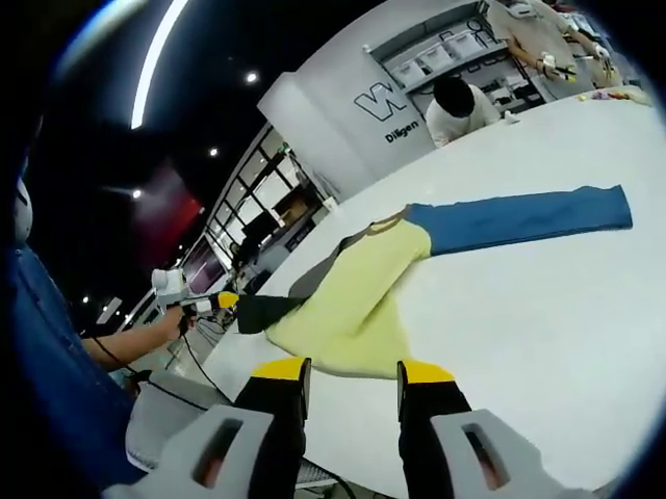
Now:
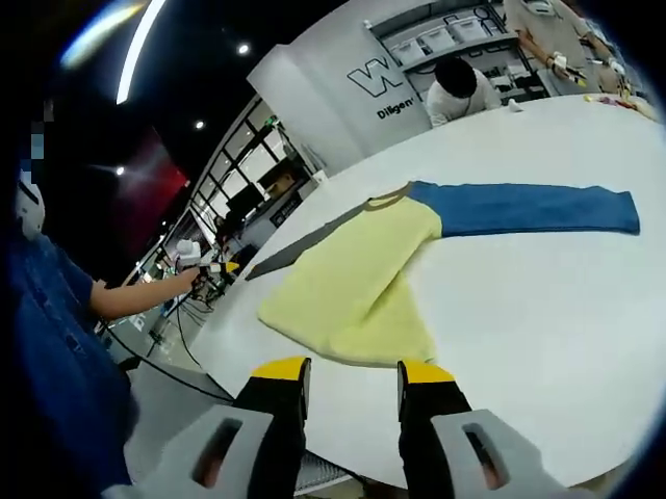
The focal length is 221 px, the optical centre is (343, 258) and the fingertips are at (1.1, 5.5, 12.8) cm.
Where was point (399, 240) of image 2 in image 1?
[392, 261]
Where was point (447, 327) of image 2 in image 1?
[429, 341]
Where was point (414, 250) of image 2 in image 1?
[404, 269]
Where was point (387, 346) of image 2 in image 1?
[375, 359]
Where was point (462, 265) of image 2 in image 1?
[447, 281]
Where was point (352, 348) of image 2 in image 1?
[344, 361]
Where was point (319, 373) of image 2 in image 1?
[315, 383]
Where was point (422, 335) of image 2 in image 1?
[406, 350]
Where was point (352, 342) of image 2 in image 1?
[344, 356]
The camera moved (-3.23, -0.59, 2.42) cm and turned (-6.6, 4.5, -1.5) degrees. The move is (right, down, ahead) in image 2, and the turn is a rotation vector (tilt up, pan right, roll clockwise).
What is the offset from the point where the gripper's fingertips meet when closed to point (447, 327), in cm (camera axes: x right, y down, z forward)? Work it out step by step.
Same point in image 1: (429, 341)
Lens distortion: too large to triangulate
Depth by eye ≈ 18.6 cm
Right of the camera ≈ 10.0 cm
Down from the camera ≈ 6.6 cm
From the fingertips = (right, down, depth) - fingertips = (10.0, 6.6, 18.6) - (1.1, 5.5, 12.8) = (8.9, 1.1, 5.8) cm
Would closing now pinch that exact spot? no
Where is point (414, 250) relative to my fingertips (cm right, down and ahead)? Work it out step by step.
Same point in image 1: (404, 269)
Lens distortion: small
Without the rotation = (404, 269) rotated by (6.6, -4.5, 1.5) degrees = (386, 245)
Parallax in x = 386 - 414 = -28 px
Pixels from centre = 386 - 343 = 43 px
Depth = (focal length × move right - pixels from centre × move ahead) / parallax = (221 × (-3.23) - 43 × 2.42) / (-28) = (-713.83 - 104.06) / (-28) = -817.89 / (-28) = 29.2 cm
Right of the camera ≈ 9.8 cm
Down from the camera ≈ -1.2 cm
From the fingertips = (right, down, depth) - fingertips = (9.8, -1.2, 29.2) - (1.1, 5.5, 12.8) = (8.7, -6.7, 16.4) cm
Would closing now pinch that exact spot? no
